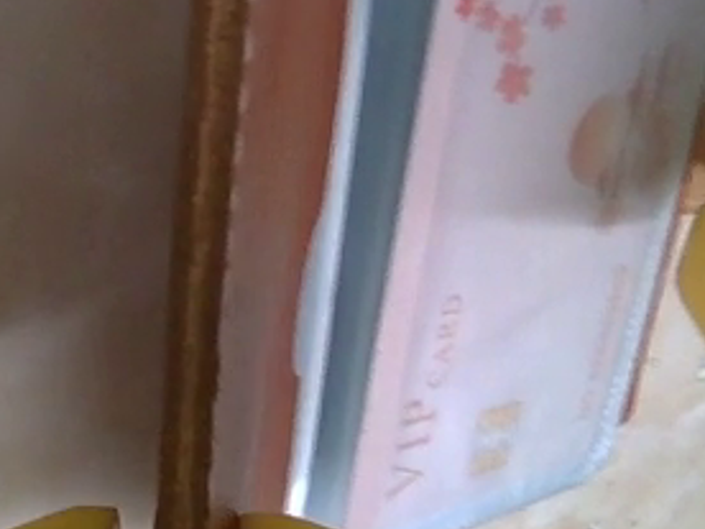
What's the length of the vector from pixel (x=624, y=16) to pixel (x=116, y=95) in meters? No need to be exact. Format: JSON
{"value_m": 0.07}

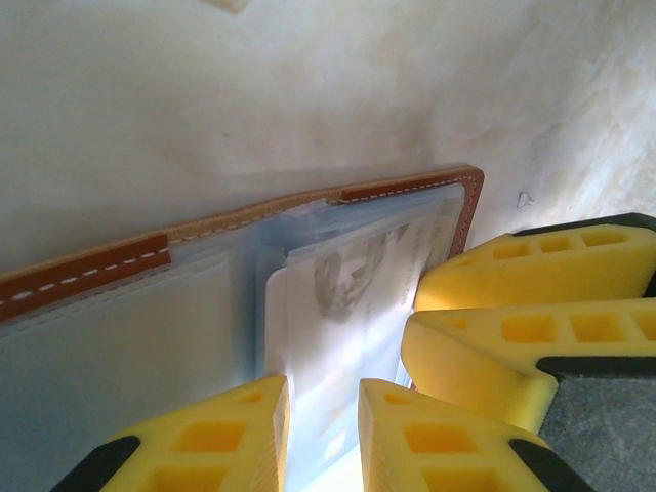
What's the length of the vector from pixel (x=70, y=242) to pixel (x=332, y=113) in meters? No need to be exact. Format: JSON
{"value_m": 0.06}

